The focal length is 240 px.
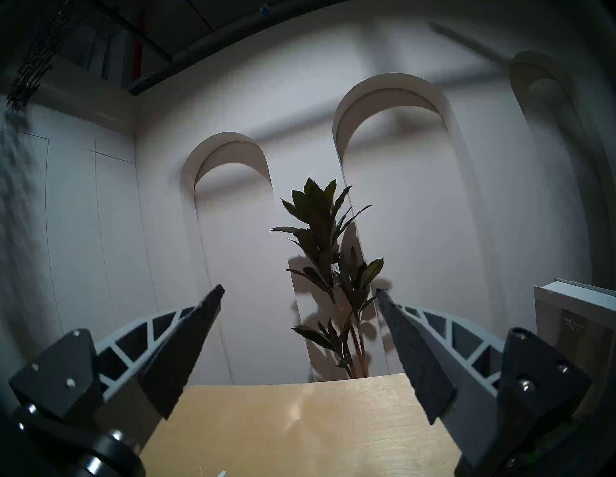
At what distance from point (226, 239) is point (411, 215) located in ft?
4.71

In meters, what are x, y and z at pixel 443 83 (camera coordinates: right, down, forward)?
(0.897, -1.019, 1.366)

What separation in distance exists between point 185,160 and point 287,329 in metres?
1.57

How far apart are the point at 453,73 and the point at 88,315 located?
9.402 feet

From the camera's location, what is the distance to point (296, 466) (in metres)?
0.37

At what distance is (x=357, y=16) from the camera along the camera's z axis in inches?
59.12

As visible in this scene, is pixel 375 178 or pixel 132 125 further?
pixel 132 125

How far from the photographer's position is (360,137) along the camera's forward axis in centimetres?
168.2

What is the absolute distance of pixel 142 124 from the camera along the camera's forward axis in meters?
1.93

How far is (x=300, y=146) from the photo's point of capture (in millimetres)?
1588

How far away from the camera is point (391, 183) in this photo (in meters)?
1.63

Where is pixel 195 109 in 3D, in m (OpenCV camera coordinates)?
(-0.933, -1.070, 1.800)

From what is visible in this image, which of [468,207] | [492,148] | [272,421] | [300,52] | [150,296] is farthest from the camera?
[150,296]

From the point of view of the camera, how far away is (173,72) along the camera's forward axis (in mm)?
1949

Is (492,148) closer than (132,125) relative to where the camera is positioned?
Yes

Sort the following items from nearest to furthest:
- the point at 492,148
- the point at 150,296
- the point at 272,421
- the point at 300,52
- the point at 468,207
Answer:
1. the point at 272,421
2. the point at 492,148
3. the point at 468,207
4. the point at 300,52
5. the point at 150,296

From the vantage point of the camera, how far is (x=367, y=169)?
5.479 ft

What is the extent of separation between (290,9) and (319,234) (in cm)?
190.3

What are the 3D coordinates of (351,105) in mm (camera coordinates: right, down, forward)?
(330, -1002, 1700)

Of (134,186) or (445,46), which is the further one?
(134,186)

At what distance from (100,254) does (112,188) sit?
0.55 metres

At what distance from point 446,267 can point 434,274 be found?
91mm

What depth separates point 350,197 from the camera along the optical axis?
1.70 metres
